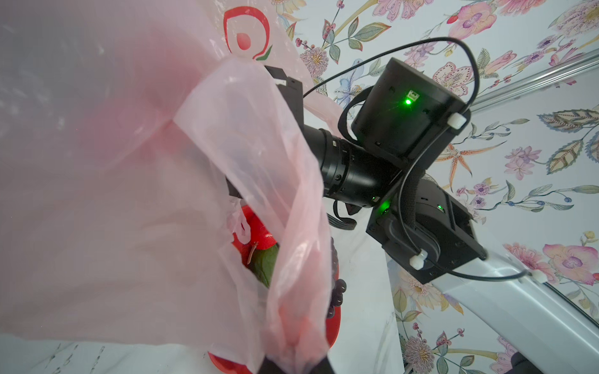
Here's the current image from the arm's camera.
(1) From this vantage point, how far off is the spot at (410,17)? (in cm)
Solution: Somewhere near 50.0 cm.
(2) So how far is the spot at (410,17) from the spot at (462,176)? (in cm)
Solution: Somewhere around 49.7 cm.
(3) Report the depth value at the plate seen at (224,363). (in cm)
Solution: It's about 22.5 cm away.
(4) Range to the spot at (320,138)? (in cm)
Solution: The depth is 17.5 cm.
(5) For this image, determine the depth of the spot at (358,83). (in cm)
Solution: Estimated at 67.1 cm.
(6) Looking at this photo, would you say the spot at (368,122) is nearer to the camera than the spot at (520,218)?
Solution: yes
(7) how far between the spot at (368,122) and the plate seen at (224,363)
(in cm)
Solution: Straight line: 26.2 cm.
